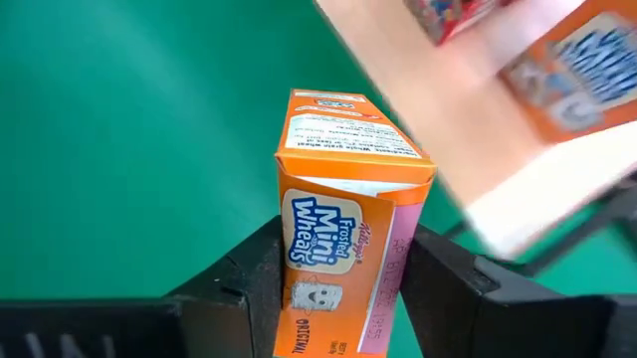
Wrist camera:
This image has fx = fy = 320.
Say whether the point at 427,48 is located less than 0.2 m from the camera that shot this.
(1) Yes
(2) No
(2) No
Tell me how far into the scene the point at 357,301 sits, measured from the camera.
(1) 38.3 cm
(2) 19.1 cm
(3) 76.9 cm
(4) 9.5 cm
(4) 9.5 cm
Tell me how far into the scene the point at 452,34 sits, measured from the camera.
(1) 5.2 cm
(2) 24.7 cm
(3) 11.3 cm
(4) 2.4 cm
(2) 24.7 cm
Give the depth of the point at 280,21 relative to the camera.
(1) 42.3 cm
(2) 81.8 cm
(1) 42.3 cm
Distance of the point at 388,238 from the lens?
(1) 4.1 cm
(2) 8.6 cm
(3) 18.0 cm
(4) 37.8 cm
(2) 8.6 cm
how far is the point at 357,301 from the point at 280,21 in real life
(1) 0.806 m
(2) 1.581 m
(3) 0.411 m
(3) 0.411 m
